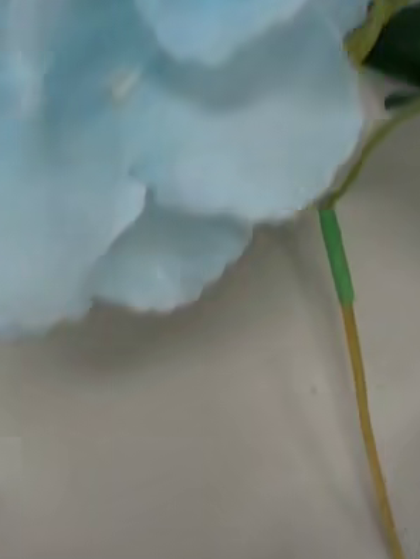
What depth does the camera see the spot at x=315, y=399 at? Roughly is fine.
Estimated at 18 centimeters.
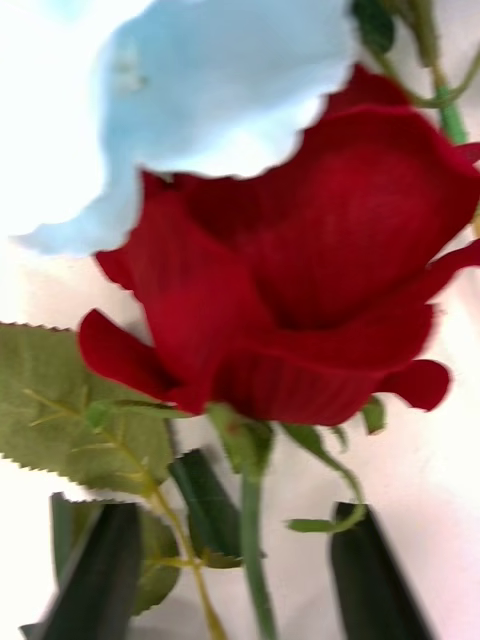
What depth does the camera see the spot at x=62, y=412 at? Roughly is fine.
Estimated at 11 centimeters.
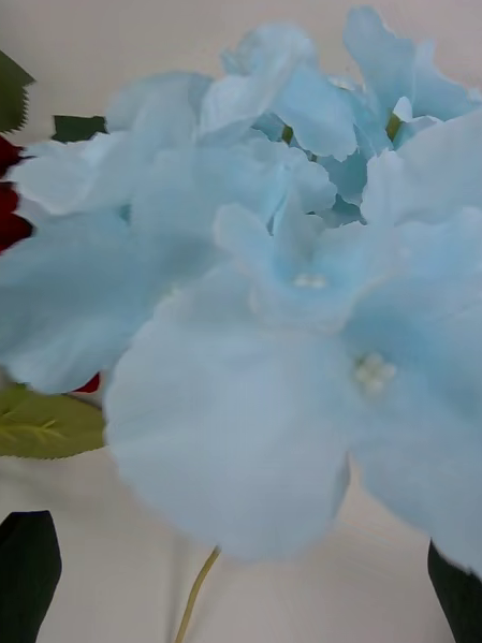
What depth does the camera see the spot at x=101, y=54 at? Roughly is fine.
Estimated at 17 centimeters.
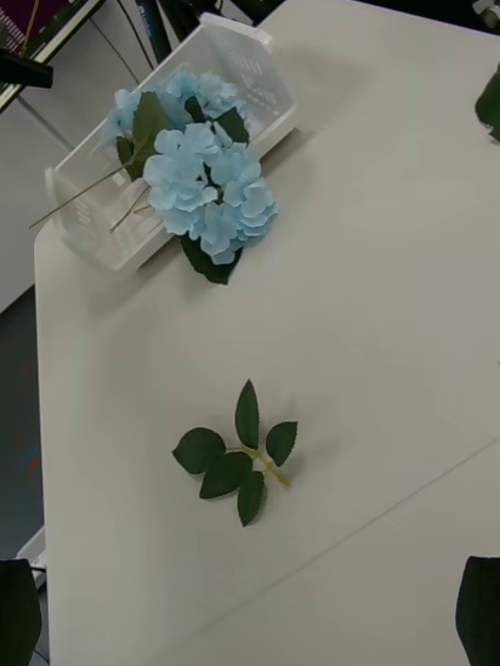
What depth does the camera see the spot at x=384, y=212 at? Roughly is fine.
Estimated at 49 centimeters.
